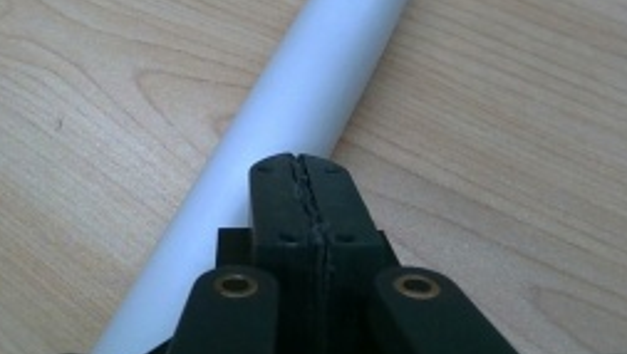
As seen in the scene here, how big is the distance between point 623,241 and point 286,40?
0.094 meters

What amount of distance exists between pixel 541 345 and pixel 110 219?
106 millimetres

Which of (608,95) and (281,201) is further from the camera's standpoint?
(608,95)

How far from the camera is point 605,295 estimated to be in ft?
0.426

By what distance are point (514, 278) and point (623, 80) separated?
64 millimetres

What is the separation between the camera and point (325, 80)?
0.422ft

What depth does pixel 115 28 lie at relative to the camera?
0.522 ft

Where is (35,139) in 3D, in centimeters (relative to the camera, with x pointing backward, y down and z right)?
(-14.4, -1.0, -7.9)

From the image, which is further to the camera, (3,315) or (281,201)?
(3,315)

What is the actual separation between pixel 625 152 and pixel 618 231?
2.2 cm

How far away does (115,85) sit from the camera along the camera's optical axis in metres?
0.151

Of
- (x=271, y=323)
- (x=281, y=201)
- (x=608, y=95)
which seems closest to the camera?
(x=271, y=323)

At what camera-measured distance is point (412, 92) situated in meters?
0.150

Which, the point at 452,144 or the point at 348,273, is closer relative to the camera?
the point at 348,273

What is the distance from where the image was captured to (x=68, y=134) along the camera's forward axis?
14.4cm

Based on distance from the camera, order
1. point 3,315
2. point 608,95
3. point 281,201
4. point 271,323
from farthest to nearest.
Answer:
point 608,95, point 3,315, point 281,201, point 271,323

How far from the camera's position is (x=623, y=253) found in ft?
0.439

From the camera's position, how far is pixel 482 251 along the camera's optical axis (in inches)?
5.26

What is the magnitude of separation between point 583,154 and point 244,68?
92 mm

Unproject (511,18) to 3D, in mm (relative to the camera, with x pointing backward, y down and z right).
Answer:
(-160, -45, 56)

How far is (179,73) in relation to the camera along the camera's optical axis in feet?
0.500

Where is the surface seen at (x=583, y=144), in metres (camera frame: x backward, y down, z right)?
(-0.145, -0.008, 0.067)
